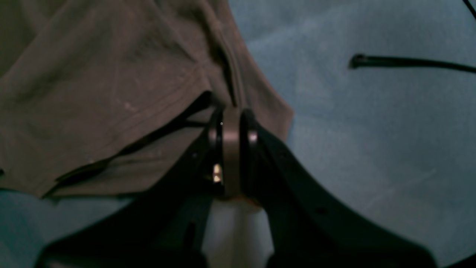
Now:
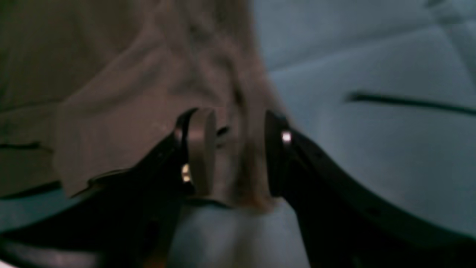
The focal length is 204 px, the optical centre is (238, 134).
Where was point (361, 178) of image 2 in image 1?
[377, 155]
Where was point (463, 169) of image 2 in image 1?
out of view
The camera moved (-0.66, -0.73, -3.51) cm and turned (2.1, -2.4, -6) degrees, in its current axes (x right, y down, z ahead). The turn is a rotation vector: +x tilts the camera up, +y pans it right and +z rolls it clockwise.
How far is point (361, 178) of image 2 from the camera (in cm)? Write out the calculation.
Match in image 1: (377, 155)
Lens distortion: small
Corrected for the turn = (377, 155) rotated by (-2.1, 2.4, 6) degrees = (387, 179)
Disparity in x = 387 - 361 = 26 px
Pixels from centre = 387 - 238 = 149 px
Depth = (focal length × move right - pixels from centre × move ahead) / disparity = (204 × (-0.66) - 149 × (-3.51)) / 26 = (-134.64 - (-522.99)) / 26 = 388.35 / 26 = 14.9 cm
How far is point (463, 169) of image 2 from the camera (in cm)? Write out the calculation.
Match in image 1: out of view, so can't triangulate
Depth ≈ 13.3 cm
